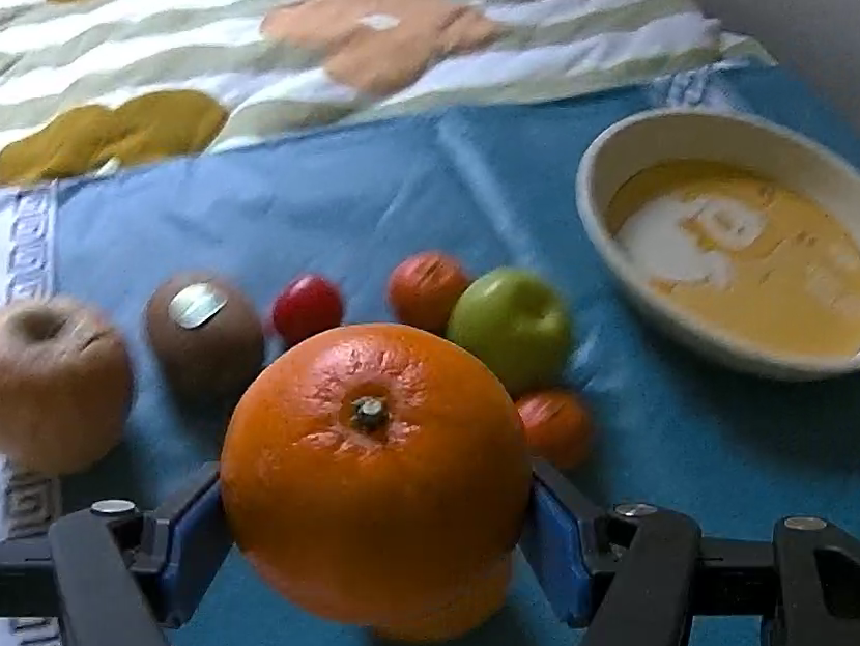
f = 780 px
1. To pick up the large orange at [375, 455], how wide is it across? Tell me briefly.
I'd estimate 5.1 centimeters.
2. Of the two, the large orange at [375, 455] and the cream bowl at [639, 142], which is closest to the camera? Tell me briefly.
The large orange is the nearer one.
